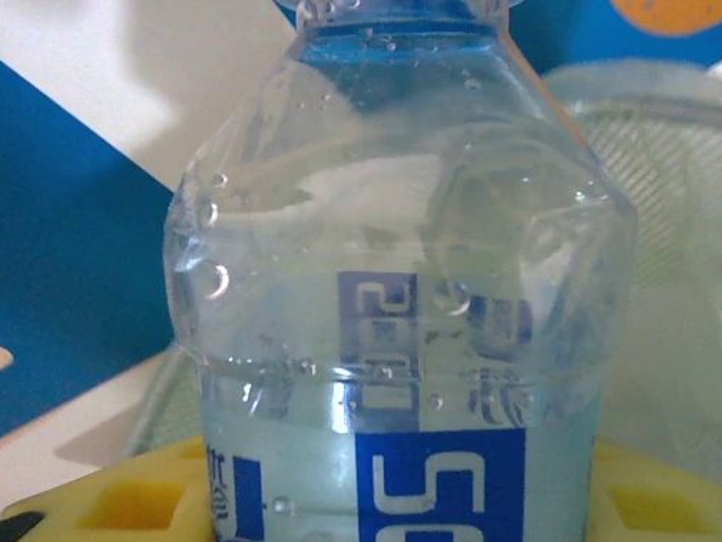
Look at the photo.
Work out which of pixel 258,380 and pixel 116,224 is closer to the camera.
Pixel 258,380
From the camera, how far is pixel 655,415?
About 27.5 cm
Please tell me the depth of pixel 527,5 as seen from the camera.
About 28.5 cm
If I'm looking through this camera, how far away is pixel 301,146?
About 7.3 cm
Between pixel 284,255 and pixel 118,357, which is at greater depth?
Pixel 118,357
